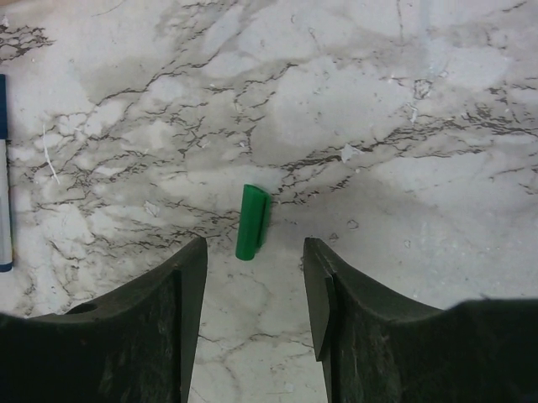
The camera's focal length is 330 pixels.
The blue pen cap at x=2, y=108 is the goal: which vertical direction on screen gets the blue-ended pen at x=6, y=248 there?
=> up
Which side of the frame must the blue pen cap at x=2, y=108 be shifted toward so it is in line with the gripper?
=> right
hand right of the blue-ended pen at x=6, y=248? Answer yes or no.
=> yes
